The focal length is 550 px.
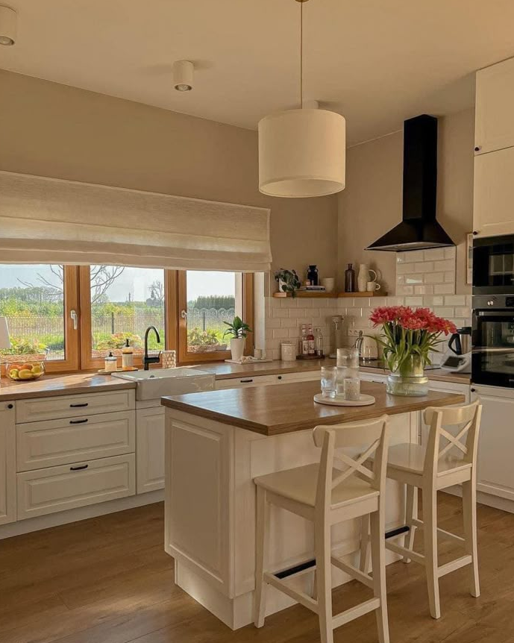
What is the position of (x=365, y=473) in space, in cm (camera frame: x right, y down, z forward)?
(42, 59, 215)

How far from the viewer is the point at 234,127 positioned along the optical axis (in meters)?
4.77

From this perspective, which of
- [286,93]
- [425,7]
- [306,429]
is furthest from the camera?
[286,93]

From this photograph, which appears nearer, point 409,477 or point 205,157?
point 409,477

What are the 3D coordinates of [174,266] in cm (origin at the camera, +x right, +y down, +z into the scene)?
(-66, -44, 441)

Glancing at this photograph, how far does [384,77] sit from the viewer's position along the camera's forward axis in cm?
374

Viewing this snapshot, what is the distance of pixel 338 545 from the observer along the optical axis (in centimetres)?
264

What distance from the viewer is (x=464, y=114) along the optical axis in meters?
4.39

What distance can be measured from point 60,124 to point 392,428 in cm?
299

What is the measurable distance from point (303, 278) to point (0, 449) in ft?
10.1

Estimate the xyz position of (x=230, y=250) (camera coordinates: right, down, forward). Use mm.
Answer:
(-228, -605, 4708)

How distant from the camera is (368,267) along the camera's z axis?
523 centimetres

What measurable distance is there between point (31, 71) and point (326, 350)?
339 centimetres

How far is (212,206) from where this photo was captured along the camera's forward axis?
4582 millimetres

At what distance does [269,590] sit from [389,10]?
291 cm

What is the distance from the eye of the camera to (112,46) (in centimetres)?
328

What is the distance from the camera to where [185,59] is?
11.3ft

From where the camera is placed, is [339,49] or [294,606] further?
[339,49]

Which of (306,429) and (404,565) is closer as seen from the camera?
(306,429)

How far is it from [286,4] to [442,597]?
9.86 ft

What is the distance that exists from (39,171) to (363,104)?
2432 millimetres

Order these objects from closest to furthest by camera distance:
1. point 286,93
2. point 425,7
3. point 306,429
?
point 306,429 < point 425,7 < point 286,93

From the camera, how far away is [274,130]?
226cm
